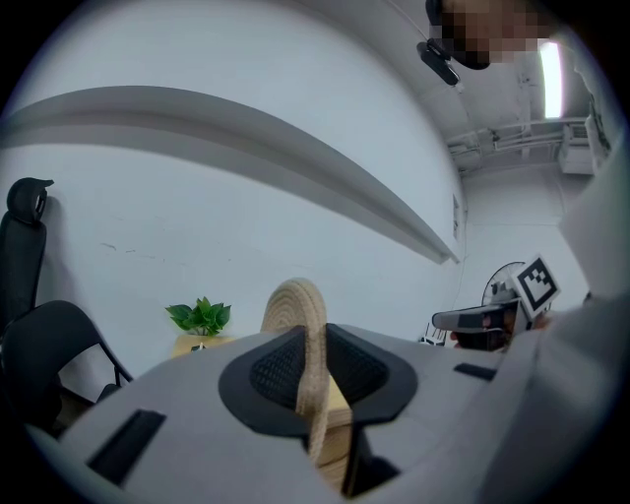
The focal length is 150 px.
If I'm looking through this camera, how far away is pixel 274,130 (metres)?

0.429 metres

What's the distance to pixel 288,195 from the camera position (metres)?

0.587 metres

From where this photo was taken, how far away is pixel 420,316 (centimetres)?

138.8 centimetres

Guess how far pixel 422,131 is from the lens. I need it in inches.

40.0 inches

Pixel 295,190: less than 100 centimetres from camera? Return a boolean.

True

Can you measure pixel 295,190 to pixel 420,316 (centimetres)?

178.8 centimetres

